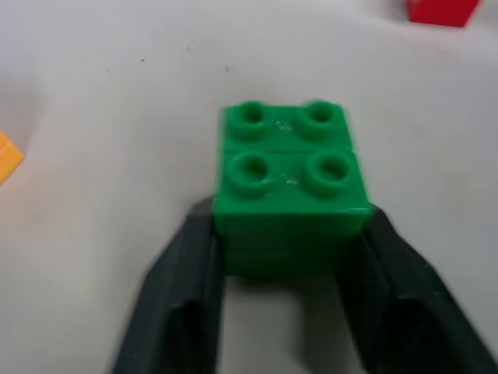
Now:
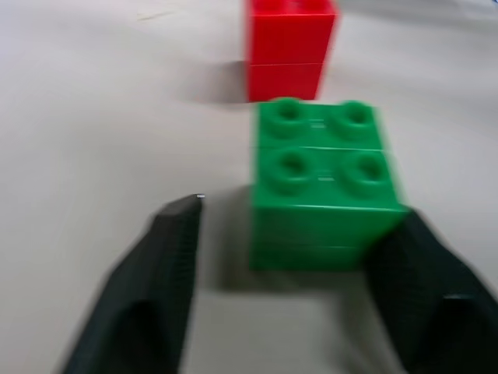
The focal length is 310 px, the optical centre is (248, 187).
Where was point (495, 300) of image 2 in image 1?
on the gripper
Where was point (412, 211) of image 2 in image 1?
on the gripper
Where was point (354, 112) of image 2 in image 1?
on the gripper
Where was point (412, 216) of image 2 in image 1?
on the gripper
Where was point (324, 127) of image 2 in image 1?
moved
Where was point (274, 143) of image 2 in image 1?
moved
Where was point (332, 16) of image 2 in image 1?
out of view
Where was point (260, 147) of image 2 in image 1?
moved
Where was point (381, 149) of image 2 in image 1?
moved
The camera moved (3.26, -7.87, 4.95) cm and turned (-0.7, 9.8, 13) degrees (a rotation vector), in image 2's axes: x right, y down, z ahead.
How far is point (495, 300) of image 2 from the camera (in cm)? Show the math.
Same point in image 1: it moves with the camera, so can't triangulate
Depth: about 6.2 cm
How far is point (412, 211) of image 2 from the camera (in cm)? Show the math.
Same point in image 1: it moves with the camera, so can't triangulate
Depth: about 7.9 cm
